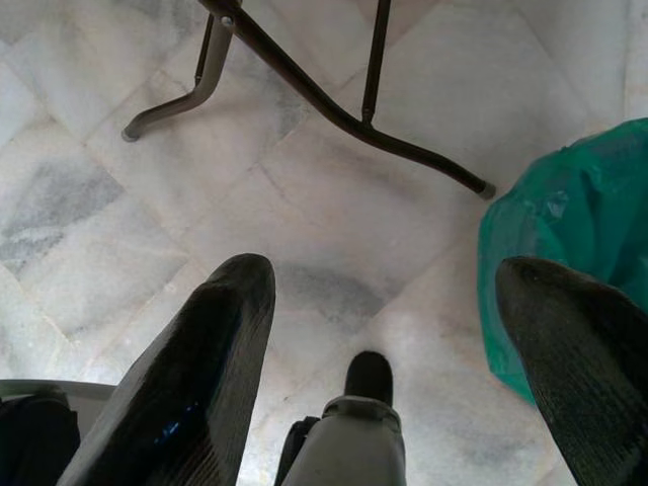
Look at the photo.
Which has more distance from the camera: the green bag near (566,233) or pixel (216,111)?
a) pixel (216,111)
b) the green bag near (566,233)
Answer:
a) pixel (216,111)
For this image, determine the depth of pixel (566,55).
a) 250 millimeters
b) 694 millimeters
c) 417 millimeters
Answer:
b) 694 millimeters
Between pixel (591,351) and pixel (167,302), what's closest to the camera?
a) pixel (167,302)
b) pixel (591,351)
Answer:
b) pixel (591,351)
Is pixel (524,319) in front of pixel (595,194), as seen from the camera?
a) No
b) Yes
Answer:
b) Yes
